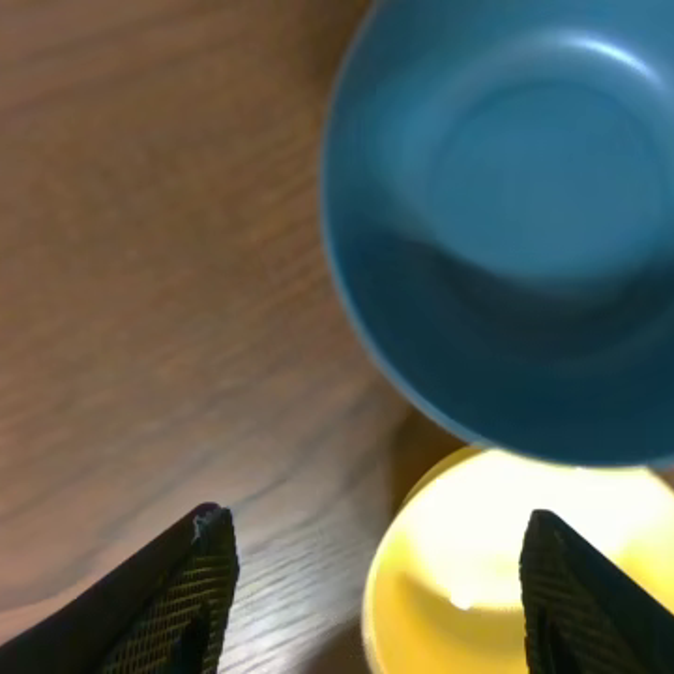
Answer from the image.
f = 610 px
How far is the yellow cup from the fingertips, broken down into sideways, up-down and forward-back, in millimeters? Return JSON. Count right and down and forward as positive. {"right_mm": 28, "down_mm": 137, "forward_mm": 104}
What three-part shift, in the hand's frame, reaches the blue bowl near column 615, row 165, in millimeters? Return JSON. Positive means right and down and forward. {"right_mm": 92, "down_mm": -34, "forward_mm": 166}
